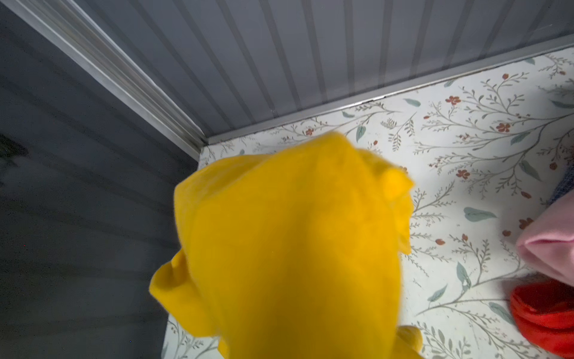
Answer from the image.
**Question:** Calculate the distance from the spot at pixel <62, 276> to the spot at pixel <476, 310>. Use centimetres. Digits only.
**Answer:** 48

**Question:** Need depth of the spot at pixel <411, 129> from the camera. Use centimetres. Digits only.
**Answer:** 33

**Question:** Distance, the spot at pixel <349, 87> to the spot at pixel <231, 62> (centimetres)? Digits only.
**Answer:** 23

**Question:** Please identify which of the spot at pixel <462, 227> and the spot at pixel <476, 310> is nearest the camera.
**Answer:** spot at pixel <476, 310>

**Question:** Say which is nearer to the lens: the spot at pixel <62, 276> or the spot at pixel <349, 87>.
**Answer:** spot at pixel <62, 276>

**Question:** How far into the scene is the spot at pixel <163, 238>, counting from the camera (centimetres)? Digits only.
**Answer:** 39

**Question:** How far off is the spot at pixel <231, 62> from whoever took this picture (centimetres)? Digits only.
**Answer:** 36

